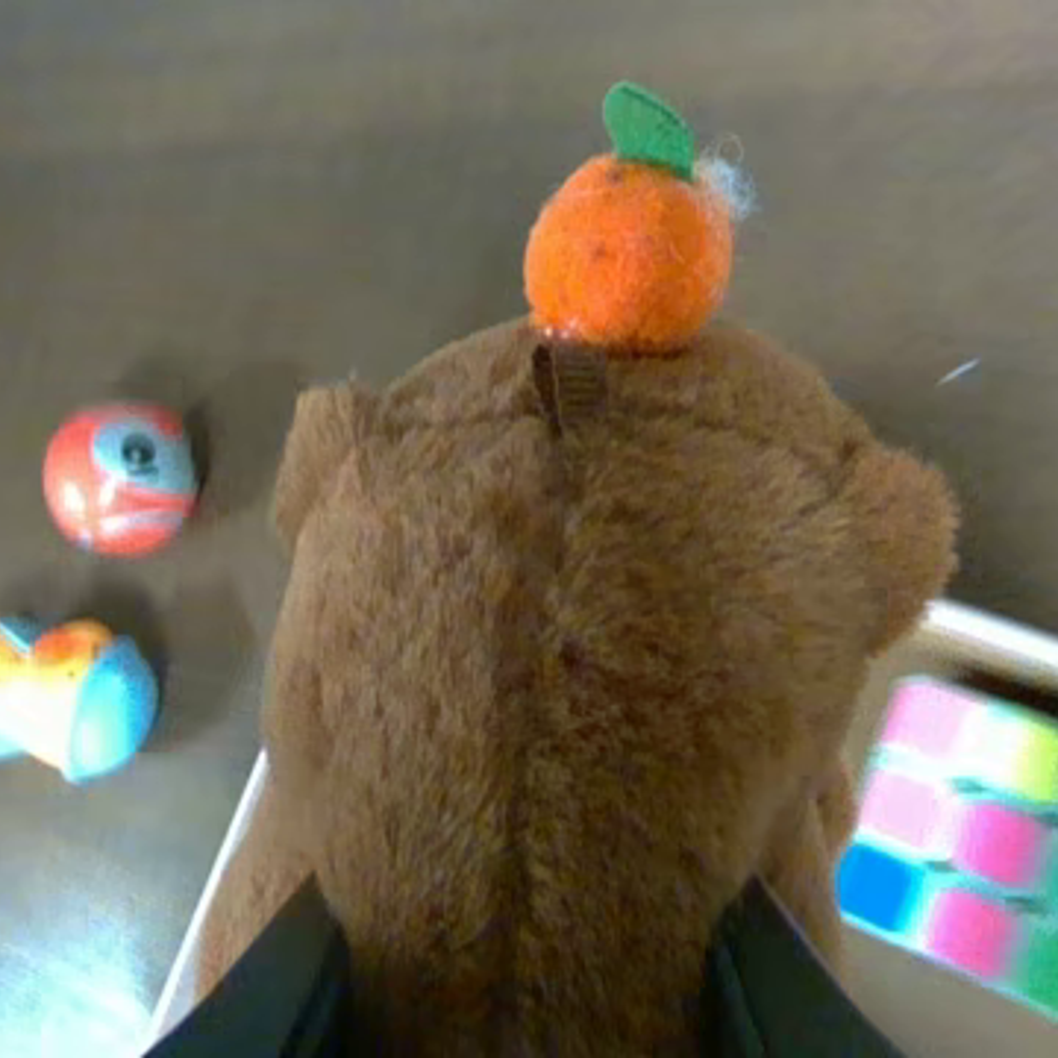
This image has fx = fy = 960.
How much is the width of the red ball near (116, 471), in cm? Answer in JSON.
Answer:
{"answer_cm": 5.6}
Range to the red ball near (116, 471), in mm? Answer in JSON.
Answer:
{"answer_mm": 367}
